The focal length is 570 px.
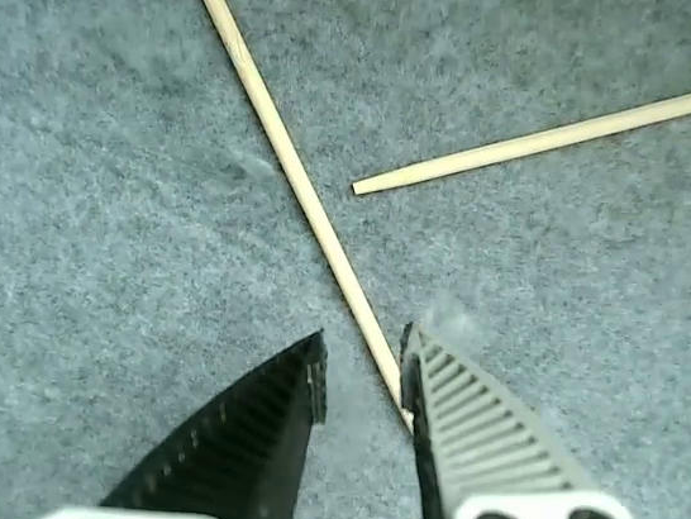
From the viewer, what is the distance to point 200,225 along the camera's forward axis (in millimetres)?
202

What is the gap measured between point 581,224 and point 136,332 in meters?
0.164

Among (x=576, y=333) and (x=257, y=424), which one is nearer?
(x=257, y=424)

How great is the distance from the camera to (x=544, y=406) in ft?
0.707

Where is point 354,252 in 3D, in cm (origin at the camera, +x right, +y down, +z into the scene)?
(0.3, -0.2, 20.6)

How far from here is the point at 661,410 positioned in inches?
8.49

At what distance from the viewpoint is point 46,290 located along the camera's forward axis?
20.5 cm

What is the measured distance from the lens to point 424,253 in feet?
0.678

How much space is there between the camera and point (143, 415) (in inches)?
8.26

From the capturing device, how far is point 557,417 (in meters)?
0.216

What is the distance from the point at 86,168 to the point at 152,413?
0.089 meters

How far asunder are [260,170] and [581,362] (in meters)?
0.137

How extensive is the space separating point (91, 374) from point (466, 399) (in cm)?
15.7

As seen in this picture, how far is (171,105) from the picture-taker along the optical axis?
0.641 ft

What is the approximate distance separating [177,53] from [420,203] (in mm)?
96

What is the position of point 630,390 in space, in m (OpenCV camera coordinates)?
(0.106, 0.049, 0.215)

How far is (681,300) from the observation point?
210 millimetres

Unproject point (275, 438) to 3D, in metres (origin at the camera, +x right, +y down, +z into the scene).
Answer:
(-0.012, 0.030, 0.098)

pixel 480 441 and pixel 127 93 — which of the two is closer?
pixel 480 441

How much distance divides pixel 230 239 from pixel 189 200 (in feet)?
0.064

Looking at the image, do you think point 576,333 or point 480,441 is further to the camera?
point 576,333
